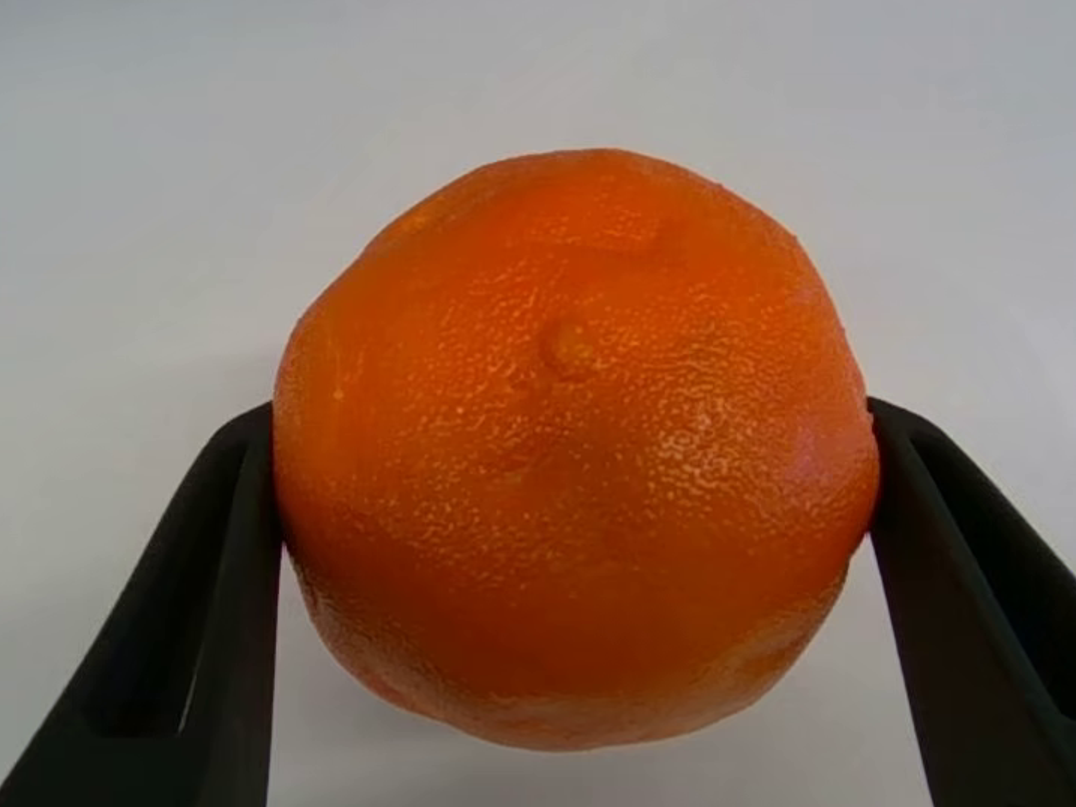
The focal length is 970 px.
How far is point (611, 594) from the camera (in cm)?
8.8
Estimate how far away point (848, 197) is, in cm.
18.5
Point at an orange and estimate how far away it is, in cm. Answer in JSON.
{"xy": [580, 449], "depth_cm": 8.6}
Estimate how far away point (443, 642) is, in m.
0.09
